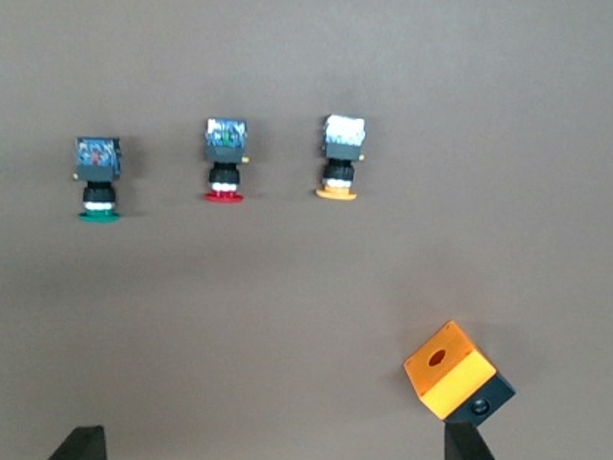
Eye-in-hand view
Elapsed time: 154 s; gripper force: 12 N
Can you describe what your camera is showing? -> Three small push-button switches with green, red and yellow ends lie in a row on a plain grey-brown surface, with an orange and black box with holes at the lower right and dark gripper fingertips at the bottom edge.
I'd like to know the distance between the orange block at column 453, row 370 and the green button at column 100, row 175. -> roughly 374 mm
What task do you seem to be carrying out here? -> It looks like sorting or assembling small electrical push-button parts laid out on a flat surface.
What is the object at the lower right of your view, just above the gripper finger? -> An orange and black box with holes
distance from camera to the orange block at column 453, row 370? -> About 541 mm from the camera.
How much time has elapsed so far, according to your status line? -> 154 s
